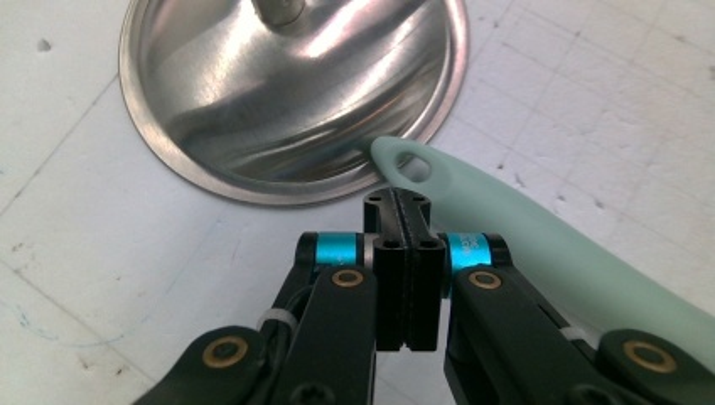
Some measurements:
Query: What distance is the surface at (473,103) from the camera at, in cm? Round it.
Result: 15 cm
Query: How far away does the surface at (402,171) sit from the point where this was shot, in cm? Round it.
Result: 14 cm
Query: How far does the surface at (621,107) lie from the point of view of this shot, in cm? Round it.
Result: 14 cm
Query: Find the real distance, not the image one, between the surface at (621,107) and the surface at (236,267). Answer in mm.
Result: 163 mm
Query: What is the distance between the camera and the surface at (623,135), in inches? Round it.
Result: 6 in
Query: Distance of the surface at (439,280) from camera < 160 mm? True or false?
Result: true
